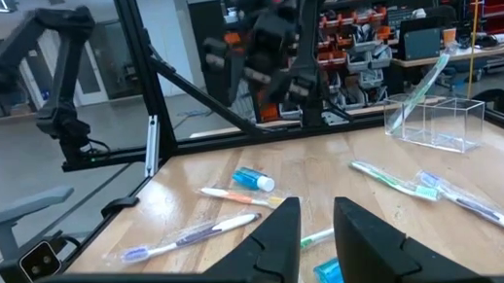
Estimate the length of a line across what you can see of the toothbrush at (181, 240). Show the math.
Real size ≈ 18.3 cm
Opposite edges: (121, 259), (260, 216)
Apparent size = √((260 − 121)² + (259 − 216)²) = 145 px
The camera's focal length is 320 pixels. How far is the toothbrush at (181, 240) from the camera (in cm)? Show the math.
Distance from the camera = focal length × real size ÷ apparent size = 320 × 18.3 ÷ 145 = 40.4 cm
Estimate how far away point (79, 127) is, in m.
0.741
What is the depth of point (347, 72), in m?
2.307
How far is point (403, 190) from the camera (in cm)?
45.4
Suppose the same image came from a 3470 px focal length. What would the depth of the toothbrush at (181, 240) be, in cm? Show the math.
Distance from the camera = focal length × real size ÷ apparent size = 3470 × 18.3 ÷ 145 = 437.9 cm
